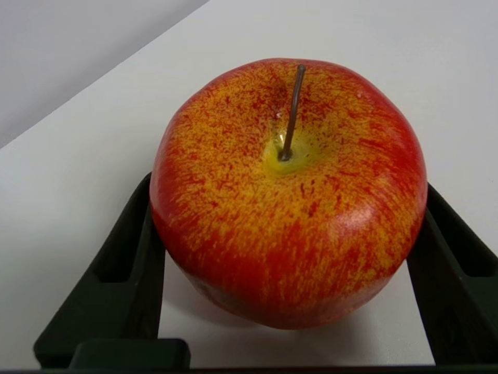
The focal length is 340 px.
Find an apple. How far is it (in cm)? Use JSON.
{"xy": [288, 192], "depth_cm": 7.4}
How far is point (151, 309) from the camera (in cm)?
8.3
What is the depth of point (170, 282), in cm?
13.4
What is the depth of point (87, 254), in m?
0.14
